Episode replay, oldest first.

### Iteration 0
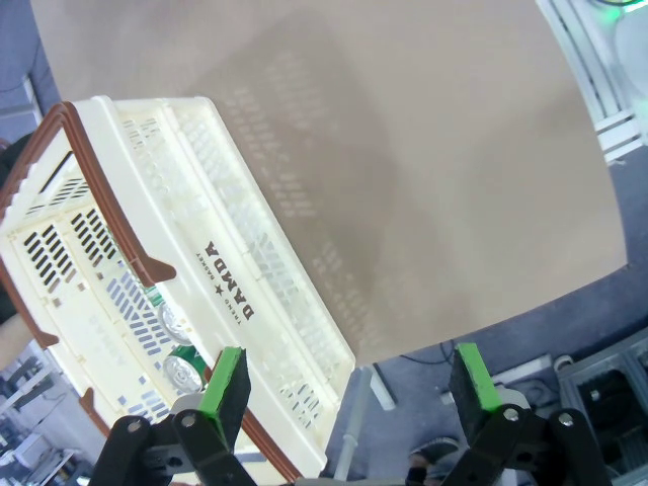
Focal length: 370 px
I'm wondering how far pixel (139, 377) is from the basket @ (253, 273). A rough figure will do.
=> 25 centimeters or so.

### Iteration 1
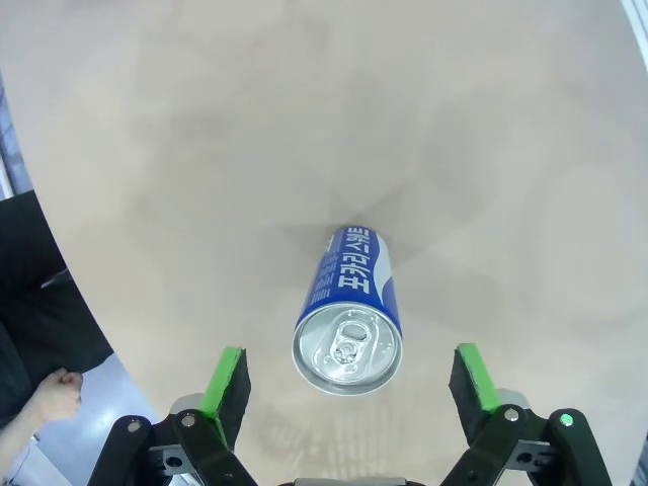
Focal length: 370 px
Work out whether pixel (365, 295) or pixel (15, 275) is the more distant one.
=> pixel (15, 275)
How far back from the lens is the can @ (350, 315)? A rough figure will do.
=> It's roughly 16 centimeters from the lens.

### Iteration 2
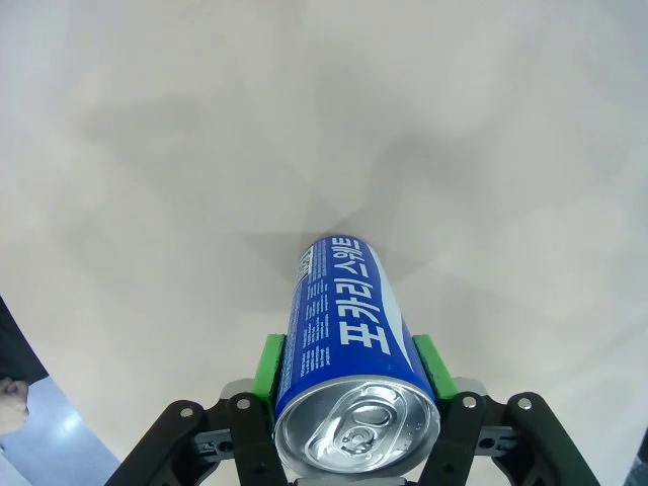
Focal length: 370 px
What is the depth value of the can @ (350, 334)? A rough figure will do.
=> The camera is 11 centimeters from the can @ (350, 334).

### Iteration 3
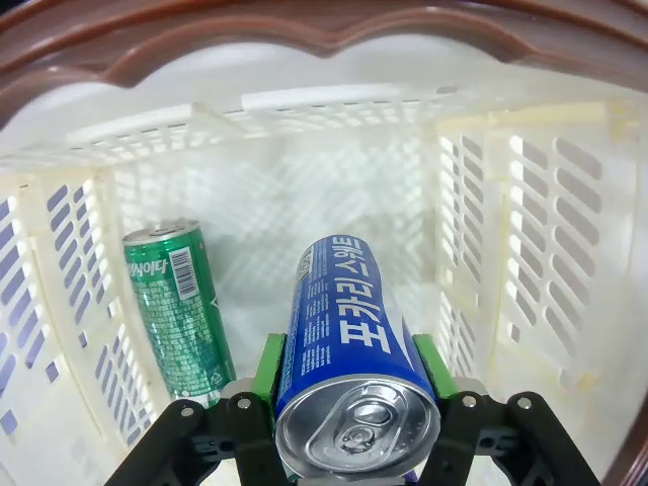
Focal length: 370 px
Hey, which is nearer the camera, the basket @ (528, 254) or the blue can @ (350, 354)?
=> The blue can, I think.

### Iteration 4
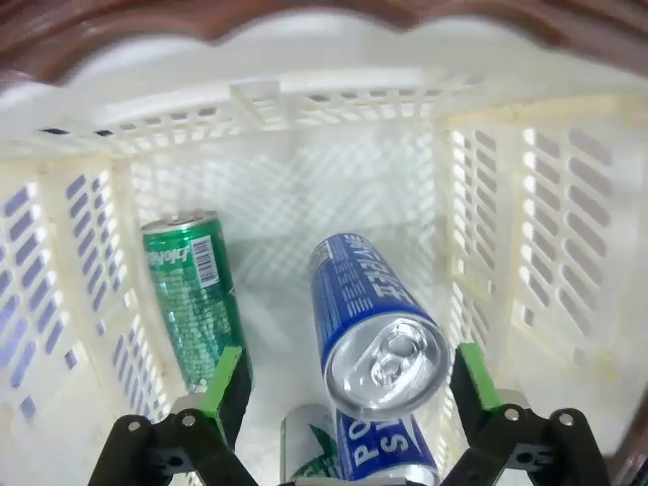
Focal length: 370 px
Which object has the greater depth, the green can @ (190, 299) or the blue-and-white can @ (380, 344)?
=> My answer is the green can.
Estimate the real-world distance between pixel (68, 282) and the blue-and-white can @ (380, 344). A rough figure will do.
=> Roughly 16 centimeters in a straight line.
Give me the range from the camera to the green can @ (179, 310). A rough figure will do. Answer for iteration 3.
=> The camera is 20 centimeters from the green can @ (179, 310).
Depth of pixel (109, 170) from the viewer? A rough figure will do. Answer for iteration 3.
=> Approximately 22 centimeters.
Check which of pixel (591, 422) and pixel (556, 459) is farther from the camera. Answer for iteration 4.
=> Pixel (591, 422) is further away.
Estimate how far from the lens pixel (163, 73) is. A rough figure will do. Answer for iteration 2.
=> About 18 centimeters.
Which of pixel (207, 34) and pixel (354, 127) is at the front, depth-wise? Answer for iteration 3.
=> Pretty sure it's pixel (207, 34).
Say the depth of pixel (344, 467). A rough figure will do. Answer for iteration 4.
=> About 18 centimeters.
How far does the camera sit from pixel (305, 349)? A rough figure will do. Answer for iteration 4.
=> Looks like 28 centimeters.
